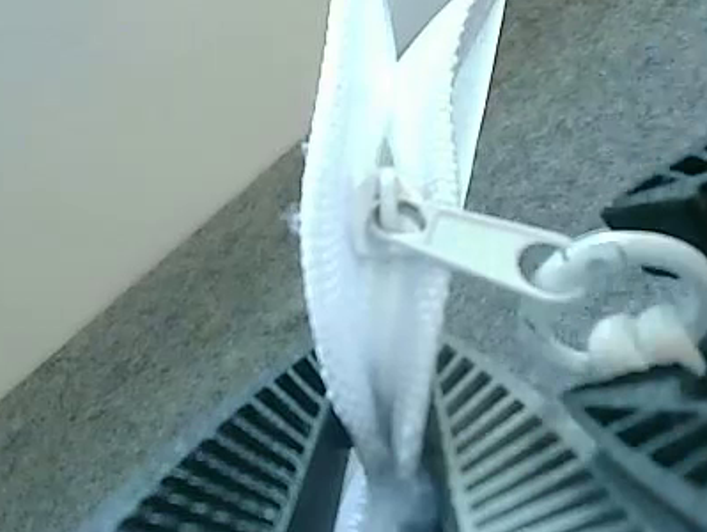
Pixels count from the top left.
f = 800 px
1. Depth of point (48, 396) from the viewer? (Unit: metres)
0.443 m.
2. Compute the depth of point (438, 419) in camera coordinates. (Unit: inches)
4.4 in.
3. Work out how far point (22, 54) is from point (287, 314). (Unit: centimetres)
18.5 cm.
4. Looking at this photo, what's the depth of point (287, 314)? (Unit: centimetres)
39.2 cm.
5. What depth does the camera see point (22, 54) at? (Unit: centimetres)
40.3 cm.
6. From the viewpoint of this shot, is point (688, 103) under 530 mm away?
Yes.
